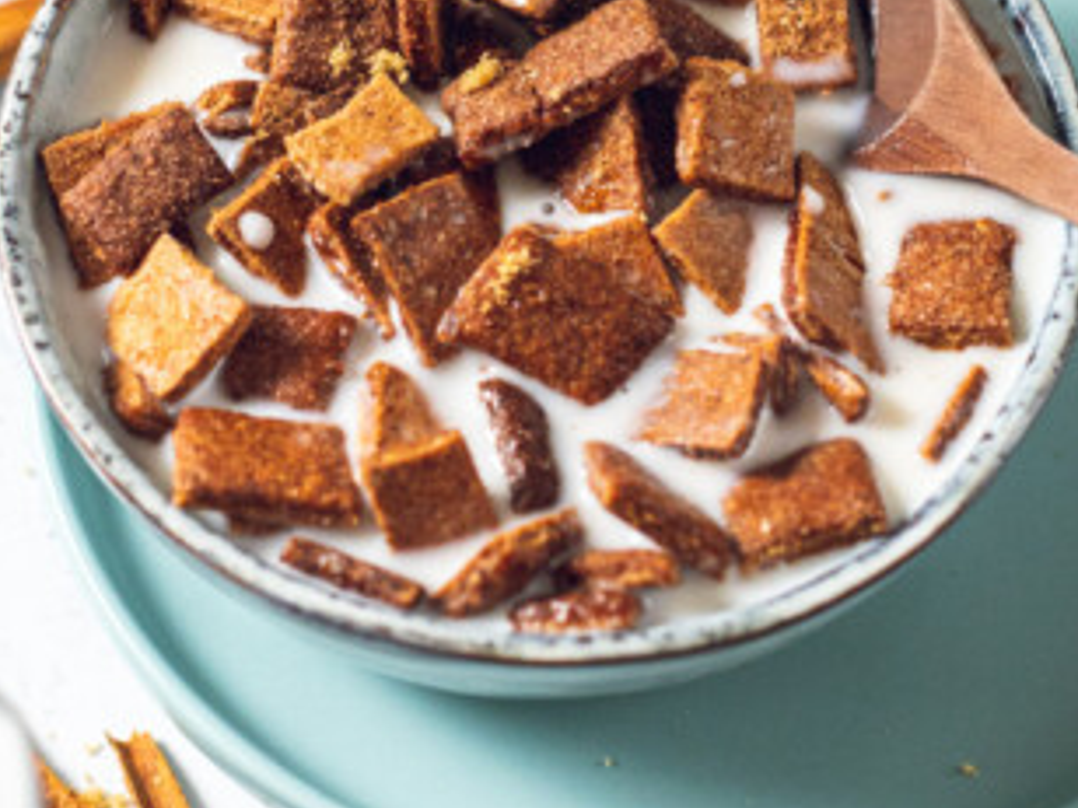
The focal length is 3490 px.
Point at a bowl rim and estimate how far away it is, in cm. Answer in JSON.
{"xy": [414, 624], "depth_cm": 43.4}
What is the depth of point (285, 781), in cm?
47.1
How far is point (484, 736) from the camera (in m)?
0.47
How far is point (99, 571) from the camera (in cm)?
48.9
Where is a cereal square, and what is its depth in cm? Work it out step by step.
Pixel: (568, 306)
Edge pixels: (442, 320), (673, 299)
Size in the image = √((673 - 442)² + (320 - 299)²) = 232 px
Physical size ≈ 3.0 cm
Depth = focal length · physical size / size in the image = 3490 · 3.0 / 232 = 45.1 cm
